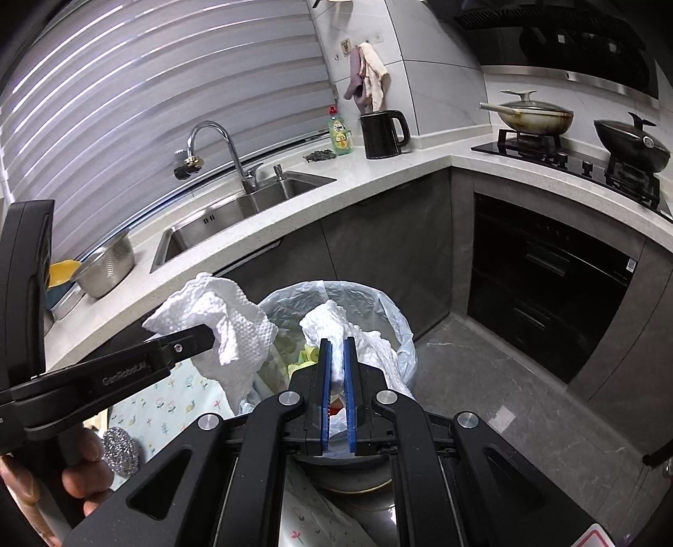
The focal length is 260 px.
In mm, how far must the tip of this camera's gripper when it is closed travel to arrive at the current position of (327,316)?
24

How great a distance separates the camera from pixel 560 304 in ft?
2.014

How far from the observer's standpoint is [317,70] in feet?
3.034

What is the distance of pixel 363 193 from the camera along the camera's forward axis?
2.073ft

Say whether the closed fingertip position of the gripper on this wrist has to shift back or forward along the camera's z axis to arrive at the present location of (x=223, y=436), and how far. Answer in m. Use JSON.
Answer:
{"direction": "back", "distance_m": 0.066}

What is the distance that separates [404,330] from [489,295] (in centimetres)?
79.5

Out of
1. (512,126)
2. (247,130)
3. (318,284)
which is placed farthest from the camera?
(247,130)

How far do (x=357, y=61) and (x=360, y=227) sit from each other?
0.708 m

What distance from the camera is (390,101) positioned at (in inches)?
31.24

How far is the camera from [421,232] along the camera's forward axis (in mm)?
826

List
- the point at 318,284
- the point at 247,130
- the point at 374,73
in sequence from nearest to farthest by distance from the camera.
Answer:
the point at 318,284 → the point at 374,73 → the point at 247,130

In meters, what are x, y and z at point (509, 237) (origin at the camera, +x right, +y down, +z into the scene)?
(0.554, -0.149, 0.706)

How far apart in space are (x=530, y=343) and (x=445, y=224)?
0.589 m

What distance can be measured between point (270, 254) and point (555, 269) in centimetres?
81.9

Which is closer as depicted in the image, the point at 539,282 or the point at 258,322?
the point at 258,322

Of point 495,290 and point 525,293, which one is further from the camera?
point 495,290

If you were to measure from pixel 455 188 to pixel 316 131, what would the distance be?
2.303 feet

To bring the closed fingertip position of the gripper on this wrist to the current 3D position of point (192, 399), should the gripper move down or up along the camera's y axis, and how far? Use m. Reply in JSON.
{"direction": "down", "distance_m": 0.126}

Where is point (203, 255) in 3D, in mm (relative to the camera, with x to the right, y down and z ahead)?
(-296, -61, 517)

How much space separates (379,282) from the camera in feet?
2.700

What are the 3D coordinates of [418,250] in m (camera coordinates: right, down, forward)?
(0.275, -0.112, 0.858)

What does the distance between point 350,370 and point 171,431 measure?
32.6 cm

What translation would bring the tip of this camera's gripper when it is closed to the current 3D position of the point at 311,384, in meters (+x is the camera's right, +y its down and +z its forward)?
(-0.011, 0.001, -0.038)

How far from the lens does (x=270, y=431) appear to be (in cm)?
6.4

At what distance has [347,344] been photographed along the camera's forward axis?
11.8cm

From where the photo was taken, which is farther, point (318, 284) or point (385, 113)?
point (385, 113)

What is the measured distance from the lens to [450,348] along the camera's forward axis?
3.502ft
